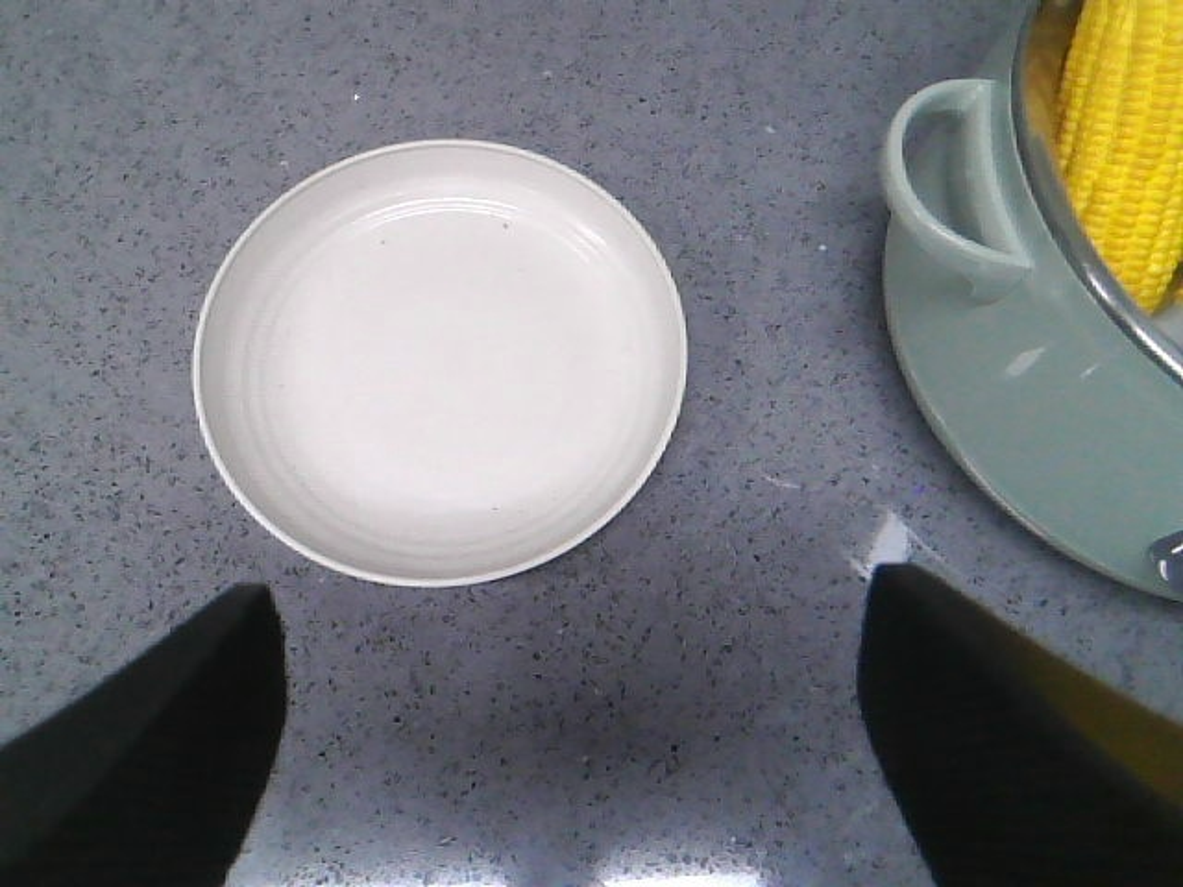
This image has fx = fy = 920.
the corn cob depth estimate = 294 mm
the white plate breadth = 192 mm
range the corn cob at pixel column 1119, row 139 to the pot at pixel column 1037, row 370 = 78 mm
